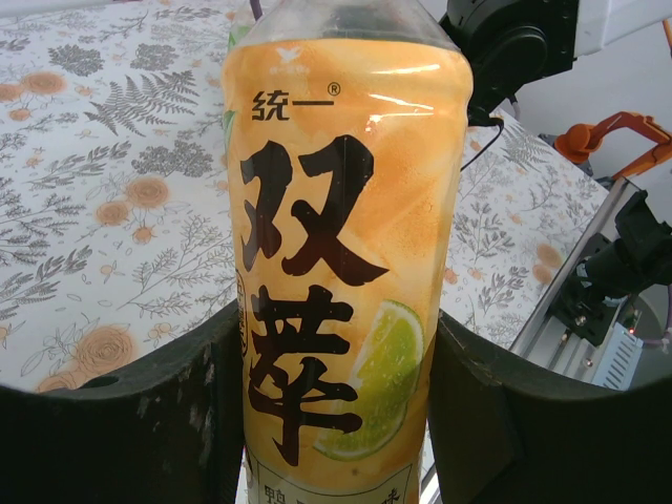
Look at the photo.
Q: please estimate depth for the surface at (174,32)
A: 59.1 cm
Q: Distance of the surface at (434,103) from the lens?
A: 8.1 cm
Q: How far does the camera sit from the surface at (376,365)?
A: 9.2 cm
Q: I want to know how far the amber-yellow bottle near (342,210) is from the camera.
A: 8.2 cm
Q: Give the 3D distance separating the surface at (198,200) and the amber-yellow bottle near (342,210).
A: 38.8 cm
Q: Taking depth into account, what's the distance between the surface at (248,303) and the surface at (376,365)?
A: 3.3 cm
Q: Is the surface at (198,200) located more distant from the camera compared to the surface at (248,303)? Write 1 for yes and 0 for no.
A: 1
